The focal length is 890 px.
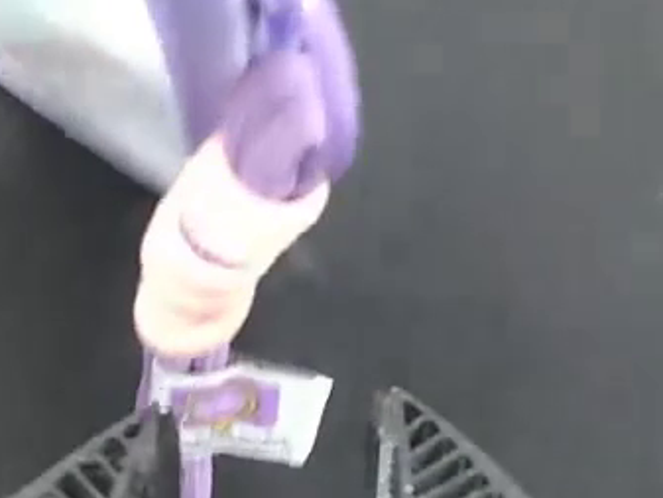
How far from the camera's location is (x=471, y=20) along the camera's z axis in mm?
325

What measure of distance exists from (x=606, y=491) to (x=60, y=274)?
164mm

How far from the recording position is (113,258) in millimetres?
240

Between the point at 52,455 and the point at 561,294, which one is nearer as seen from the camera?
the point at 52,455

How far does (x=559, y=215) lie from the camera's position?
298 mm

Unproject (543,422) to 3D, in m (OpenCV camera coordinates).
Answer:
(0.061, 0.050, 0.261)

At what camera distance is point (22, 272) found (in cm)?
23.0

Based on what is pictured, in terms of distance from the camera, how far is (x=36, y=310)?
0.743 ft

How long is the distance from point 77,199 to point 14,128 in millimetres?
28

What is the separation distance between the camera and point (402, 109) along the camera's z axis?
0.298m

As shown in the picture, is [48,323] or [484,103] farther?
[484,103]

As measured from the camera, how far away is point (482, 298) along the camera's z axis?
0.274 meters

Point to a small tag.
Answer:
[248, 410]

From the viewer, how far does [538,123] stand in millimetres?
314

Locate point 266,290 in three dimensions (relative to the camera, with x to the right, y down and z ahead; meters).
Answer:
(-0.018, 0.012, 0.251)

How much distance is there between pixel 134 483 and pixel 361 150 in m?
0.181

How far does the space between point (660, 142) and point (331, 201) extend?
0.419ft
